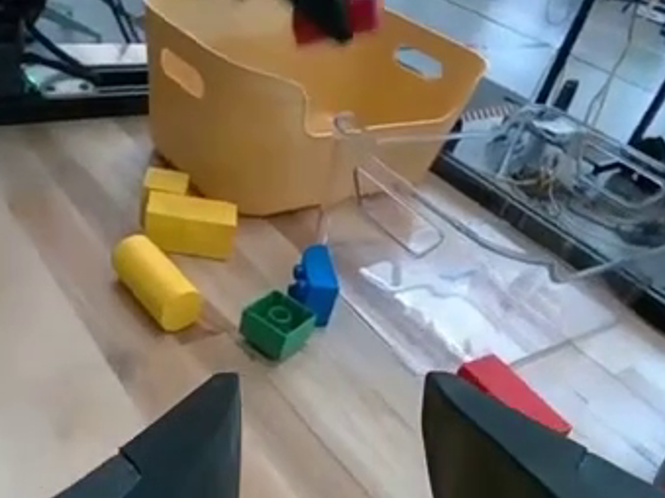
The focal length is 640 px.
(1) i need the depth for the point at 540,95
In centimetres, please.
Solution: Estimated at 351.9 centimetres.
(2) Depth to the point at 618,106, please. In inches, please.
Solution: Its depth is about 141.0 inches.
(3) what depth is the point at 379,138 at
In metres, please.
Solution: Around 0.522 metres.
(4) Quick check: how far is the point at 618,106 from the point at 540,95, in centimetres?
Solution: The distance is about 43.2 centimetres.
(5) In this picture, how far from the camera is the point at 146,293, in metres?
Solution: Maybe 0.368 metres.
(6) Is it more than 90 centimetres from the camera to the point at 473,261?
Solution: no
